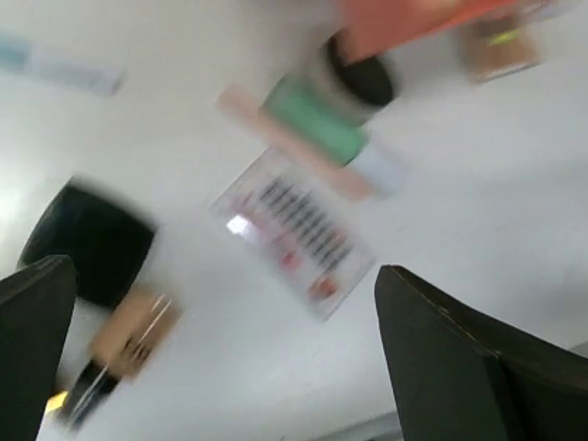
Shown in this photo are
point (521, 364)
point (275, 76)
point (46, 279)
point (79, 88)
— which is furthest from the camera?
point (275, 76)

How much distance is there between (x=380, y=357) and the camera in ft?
1.420

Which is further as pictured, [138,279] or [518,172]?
[518,172]

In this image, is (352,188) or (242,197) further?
(352,188)

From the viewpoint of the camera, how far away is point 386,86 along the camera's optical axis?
395 mm

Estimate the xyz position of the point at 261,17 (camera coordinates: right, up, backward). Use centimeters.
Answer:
(-2.4, 14.6, -39.8)

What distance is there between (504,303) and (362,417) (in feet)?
0.519

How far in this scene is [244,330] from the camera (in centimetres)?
38.8

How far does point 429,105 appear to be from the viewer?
0.457 m

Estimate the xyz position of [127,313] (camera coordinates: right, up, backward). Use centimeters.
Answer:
(-10.0, -5.6, -32.8)

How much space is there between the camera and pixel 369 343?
0.429 meters

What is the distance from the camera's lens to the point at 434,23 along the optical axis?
0.226 meters

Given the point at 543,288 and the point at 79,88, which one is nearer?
the point at 79,88

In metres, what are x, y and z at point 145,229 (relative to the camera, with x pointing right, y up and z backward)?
(-0.092, -0.006, -0.342)

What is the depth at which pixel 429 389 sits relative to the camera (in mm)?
110

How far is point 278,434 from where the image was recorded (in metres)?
0.397

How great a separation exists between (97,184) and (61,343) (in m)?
0.226

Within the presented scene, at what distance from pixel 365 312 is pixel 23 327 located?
1.105ft

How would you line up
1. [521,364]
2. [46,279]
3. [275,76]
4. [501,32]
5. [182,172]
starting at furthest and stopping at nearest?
[501,32], [275,76], [182,172], [46,279], [521,364]

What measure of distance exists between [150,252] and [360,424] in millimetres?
204

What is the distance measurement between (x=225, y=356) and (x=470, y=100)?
11.34 inches

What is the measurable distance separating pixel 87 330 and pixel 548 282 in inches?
15.21

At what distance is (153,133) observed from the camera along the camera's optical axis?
0.364 meters
